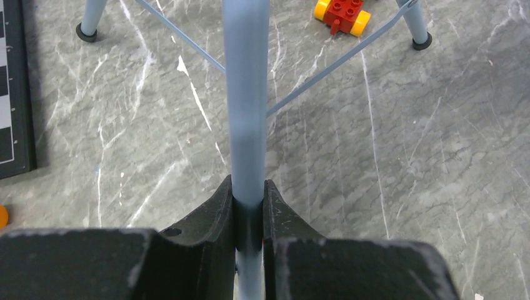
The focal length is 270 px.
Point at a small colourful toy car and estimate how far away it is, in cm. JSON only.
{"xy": [339, 12], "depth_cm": 30.2}
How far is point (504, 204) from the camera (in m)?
0.277
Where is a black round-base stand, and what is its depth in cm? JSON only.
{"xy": [89, 39], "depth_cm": 30.7}
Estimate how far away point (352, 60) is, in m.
0.317
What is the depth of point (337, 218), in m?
0.270
